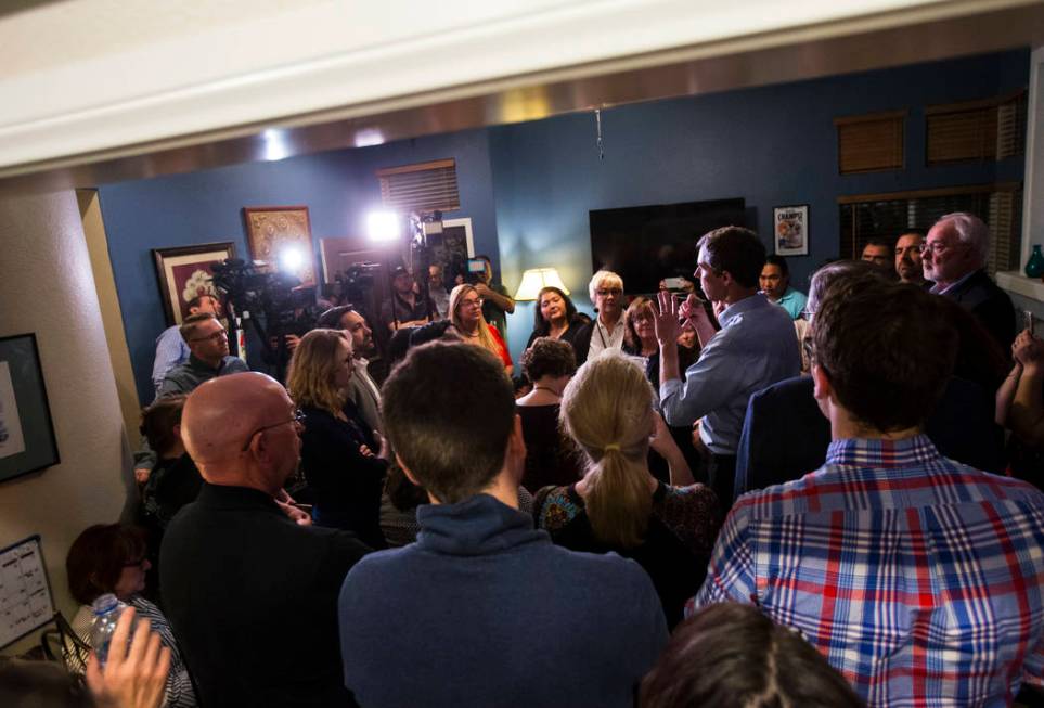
The real-world width of the woman with blonde ponytail at (629, 485) is close to 0.4 m.
The width across the man in light blue shirt at (725, 350) works out to 0.5 m.
The real-world width of the bald man at (254, 558) is close to 0.4 m.
The segment joining the plastic water bottle at (104, 623) and the bald man at (254, 558) has a length of 0.3 m.
